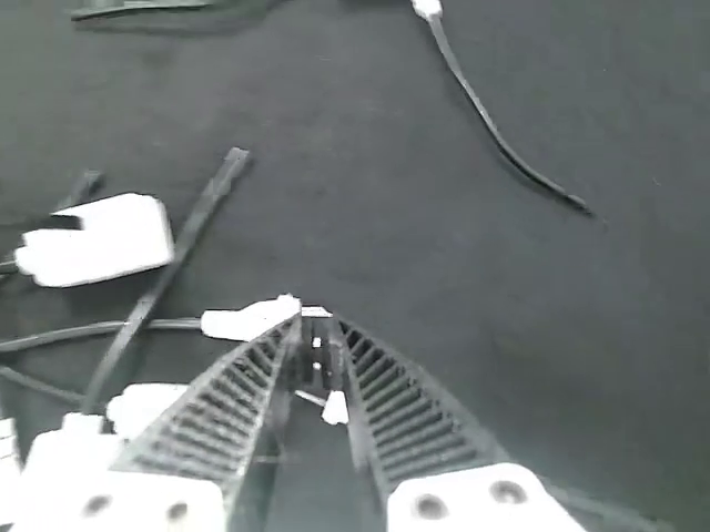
The image puts the white plug @ 250,320 at a depth of 21.1 cm.
The depth of pixel 347,106 is 24.1 cm.
The depth of pixel 688,91 is 24.1 cm.
Relative to the camera, pixel 511,375 sits at a depth of 20.9 cm.
The camera is separated from pixel 543,210 by 22.7 cm.
The camera sees pixel 105,326 at a depth of 21.4 cm.
